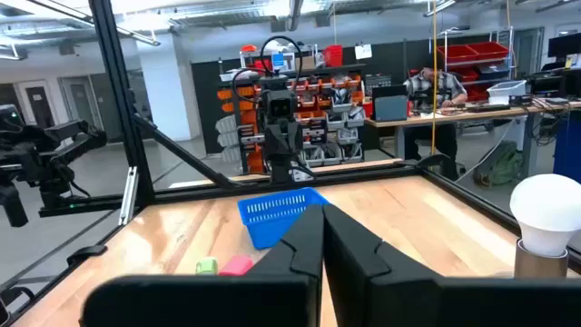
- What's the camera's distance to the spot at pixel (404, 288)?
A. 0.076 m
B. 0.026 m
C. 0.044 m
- C
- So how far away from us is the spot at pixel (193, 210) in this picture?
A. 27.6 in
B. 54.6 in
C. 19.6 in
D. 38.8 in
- A
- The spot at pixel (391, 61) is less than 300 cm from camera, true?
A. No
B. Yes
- A
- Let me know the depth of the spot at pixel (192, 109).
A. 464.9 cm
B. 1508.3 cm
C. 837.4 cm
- A
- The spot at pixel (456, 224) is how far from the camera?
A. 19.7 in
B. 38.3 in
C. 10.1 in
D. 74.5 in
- A
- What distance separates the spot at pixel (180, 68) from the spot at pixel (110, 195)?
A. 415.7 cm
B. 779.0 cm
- A
